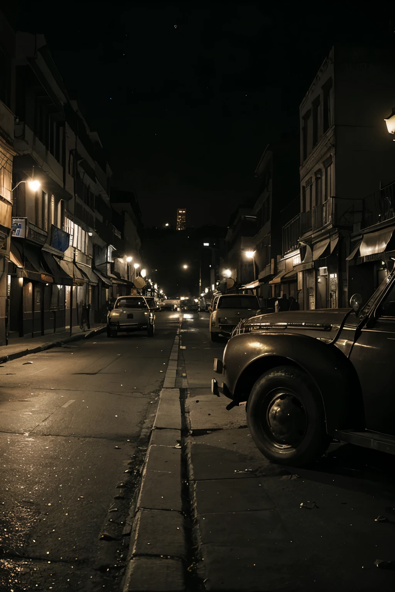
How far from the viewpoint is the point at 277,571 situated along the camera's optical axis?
9.17ft

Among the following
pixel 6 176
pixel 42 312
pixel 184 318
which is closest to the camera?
pixel 6 176

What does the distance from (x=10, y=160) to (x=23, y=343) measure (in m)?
7.69

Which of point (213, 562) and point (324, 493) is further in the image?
point (324, 493)

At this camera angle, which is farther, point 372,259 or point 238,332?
point 372,259

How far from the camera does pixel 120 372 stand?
11664 millimetres

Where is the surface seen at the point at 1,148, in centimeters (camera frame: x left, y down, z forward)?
(762, -573, 1922)

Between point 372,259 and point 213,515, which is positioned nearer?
point 213,515

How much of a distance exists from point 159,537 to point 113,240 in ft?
183

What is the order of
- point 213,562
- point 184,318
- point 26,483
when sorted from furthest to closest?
point 184,318
point 26,483
point 213,562

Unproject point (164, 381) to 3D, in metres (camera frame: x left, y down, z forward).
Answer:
(0.67, 1.73, 10.01)

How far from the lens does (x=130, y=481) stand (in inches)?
176

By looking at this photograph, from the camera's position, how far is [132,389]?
9.41 m

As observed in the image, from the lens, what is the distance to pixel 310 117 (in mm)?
28328

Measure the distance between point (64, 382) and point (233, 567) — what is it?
25.4ft

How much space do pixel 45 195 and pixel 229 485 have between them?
25675 mm

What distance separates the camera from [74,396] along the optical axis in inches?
336

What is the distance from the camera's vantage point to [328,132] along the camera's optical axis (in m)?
23.9

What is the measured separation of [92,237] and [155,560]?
42.3 m

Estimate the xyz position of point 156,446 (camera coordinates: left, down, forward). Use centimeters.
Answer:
(45, 165, 539)

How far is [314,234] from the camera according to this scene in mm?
25875

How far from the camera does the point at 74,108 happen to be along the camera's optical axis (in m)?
36.1

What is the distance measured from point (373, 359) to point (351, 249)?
19.1m
